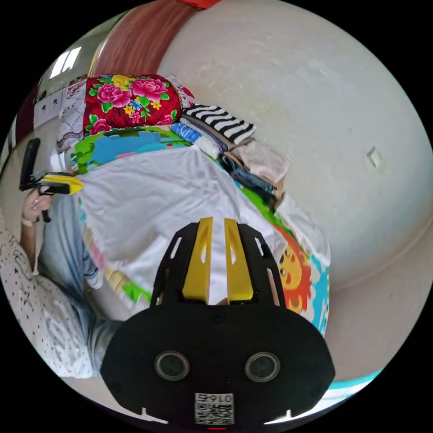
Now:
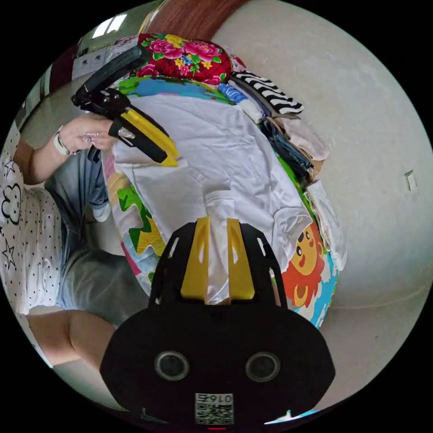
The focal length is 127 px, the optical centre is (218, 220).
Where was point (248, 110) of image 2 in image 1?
[205, 148]
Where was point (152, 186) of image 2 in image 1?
[148, 276]
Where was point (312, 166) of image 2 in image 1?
[275, 188]
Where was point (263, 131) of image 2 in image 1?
[223, 166]
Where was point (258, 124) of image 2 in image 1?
[217, 160]
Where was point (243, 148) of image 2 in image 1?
[210, 201]
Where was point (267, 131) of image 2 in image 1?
[227, 166]
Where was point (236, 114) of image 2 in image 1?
[194, 157]
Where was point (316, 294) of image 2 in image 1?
[311, 296]
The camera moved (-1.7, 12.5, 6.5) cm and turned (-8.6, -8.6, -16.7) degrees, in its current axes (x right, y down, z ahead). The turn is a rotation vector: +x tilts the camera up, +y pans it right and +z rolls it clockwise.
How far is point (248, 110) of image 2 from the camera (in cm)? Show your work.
In image 1: (205, 148)
Lens distortion: too large to triangulate
Depth by eye ≈ 63.6 cm
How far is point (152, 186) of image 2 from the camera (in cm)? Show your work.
In image 1: (148, 276)
Lens distortion: too large to triangulate
Depth by eye ≈ 25.9 cm
